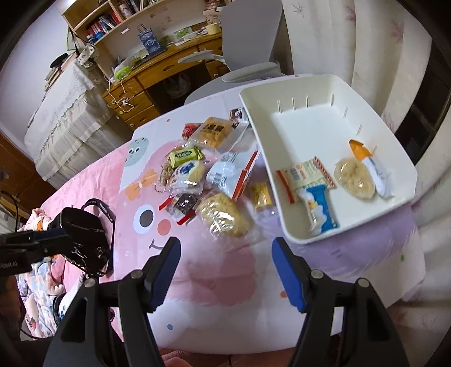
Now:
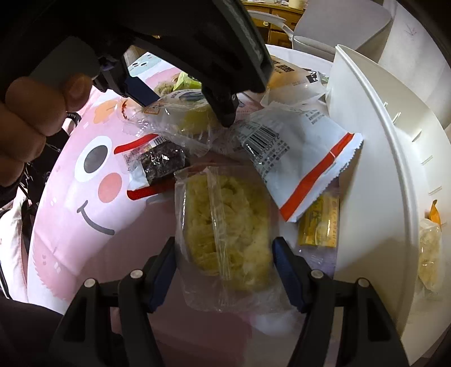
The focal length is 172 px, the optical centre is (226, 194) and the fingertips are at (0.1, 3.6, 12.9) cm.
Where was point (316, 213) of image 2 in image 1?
[256, 193]
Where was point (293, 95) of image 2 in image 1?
[229, 142]
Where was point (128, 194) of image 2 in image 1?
[177, 223]
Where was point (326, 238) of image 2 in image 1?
[264, 201]
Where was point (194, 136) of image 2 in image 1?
[194, 188]
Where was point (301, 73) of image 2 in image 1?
[228, 126]
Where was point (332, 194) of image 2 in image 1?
[262, 182]
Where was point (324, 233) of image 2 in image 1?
[262, 200]
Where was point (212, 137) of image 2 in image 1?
[201, 184]
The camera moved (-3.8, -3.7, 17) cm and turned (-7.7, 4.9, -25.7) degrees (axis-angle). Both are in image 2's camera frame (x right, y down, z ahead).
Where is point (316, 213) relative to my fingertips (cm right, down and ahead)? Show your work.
Same point in image 1: (256, 193)
Lens distortion: too large to triangulate
Estimated depth ≈ 11.8 cm
Right of the camera ≈ 6.8 cm
Down from the camera ≈ 1.4 cm
Offset = (right, down, depth) - fingertips = (6.8, 1.4, 11.8) - (0.1, 3.6, 12.9) = (6.7, -2.2, -1.1) cm
Would closing now pinch that exact spot? no
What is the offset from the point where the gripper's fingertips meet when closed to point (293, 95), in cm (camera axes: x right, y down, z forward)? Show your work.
Same point in image 1: (229, 142)
Lens distortion: too large to triangulate
Estimated depth ≈ 14.5 cm
Right of the camera ≈ 6.8 cm
Down from the camera ≈ -10.0 cm
Offset = (right, down, depth) - fingertips = (6.8, -10.0, 14.5) - (0.1, 3.6, 12.9) = (6.7, -13.6, 1.6) cm
Would closing now pinch that exact spot? no
